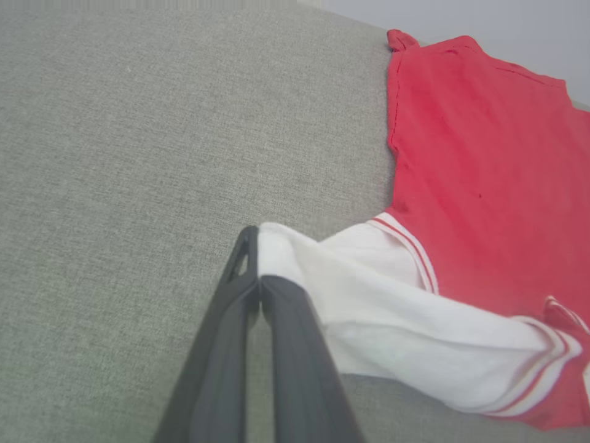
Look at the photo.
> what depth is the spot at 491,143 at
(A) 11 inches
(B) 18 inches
A
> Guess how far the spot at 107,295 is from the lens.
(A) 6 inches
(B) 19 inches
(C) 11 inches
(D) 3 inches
A
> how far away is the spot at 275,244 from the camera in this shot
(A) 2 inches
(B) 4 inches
B
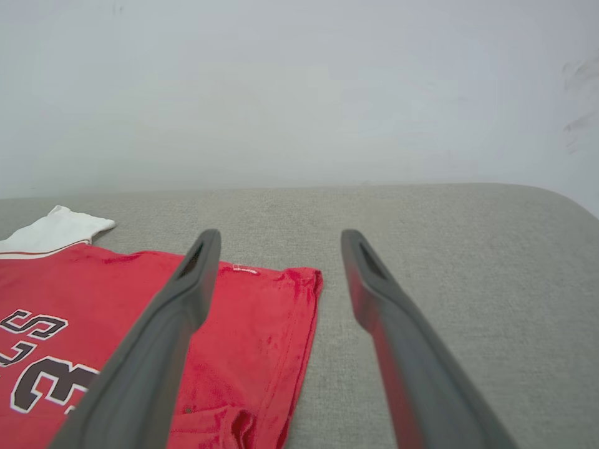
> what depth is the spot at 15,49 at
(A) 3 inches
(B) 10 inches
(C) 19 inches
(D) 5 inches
C
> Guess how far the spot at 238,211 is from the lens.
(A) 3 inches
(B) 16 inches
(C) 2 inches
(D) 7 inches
B
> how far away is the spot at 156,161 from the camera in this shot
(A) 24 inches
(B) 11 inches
A
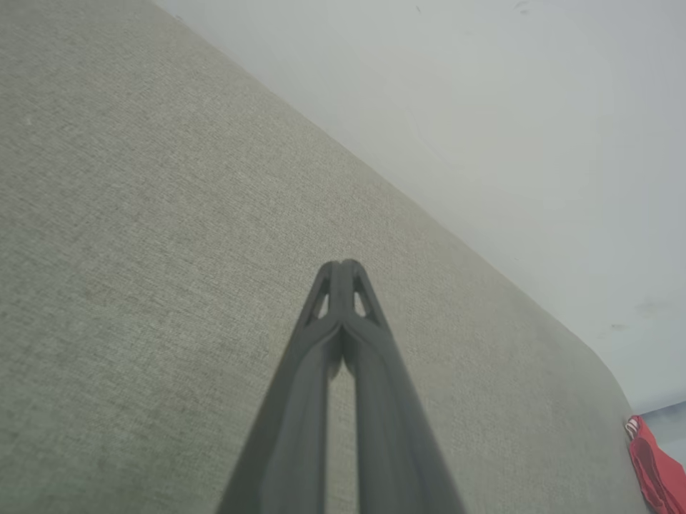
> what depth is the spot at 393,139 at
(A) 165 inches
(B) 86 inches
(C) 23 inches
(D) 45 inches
C
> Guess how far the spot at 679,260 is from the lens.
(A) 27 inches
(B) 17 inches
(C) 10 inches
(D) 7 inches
A
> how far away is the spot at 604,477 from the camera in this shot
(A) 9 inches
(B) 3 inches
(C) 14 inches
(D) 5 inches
C
